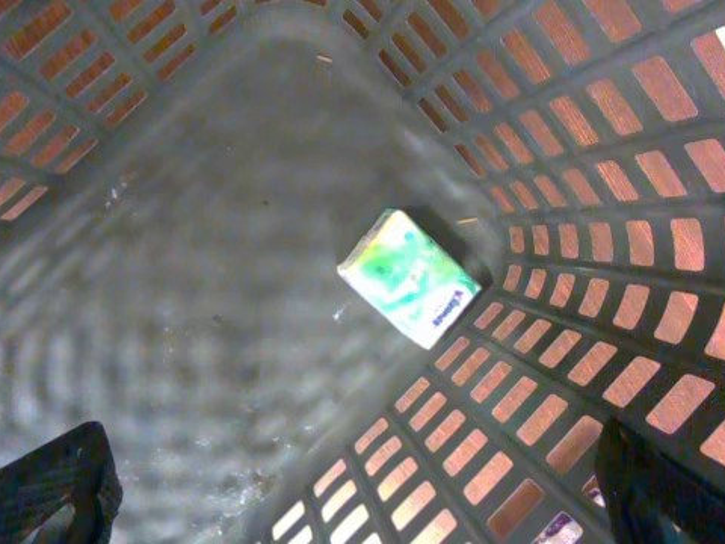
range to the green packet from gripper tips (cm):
19.9
